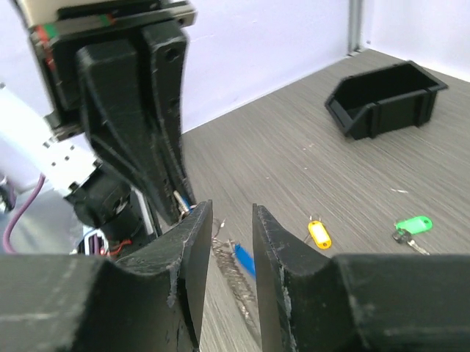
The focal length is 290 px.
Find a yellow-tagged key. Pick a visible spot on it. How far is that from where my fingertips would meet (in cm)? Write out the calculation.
Where the fingertips would meet: pixel (230, 210), depth: about 14.9 cm
Yellow-tagged key: pixel (317, 230), depth: about 43.2 cm
Forward = object depth - fingertip depth = 43.2 - 14.9 = 28.3 cm
Right of the fingertips: about 12.5 cm
Down from the fingertips: about 6.5 cm
Total distance = sqrt(forward^2 + right^2 + down^2) = sqrt(28.3^2 + 12.5^2 + 6.5^2) = 31.6 cm
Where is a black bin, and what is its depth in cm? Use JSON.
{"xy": [376, 114], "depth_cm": 50.6}
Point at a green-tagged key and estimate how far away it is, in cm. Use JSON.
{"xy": [416, 225], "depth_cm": 40.2}
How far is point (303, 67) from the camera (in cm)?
84.6
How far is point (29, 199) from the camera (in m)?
0.390
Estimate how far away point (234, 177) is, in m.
0.564
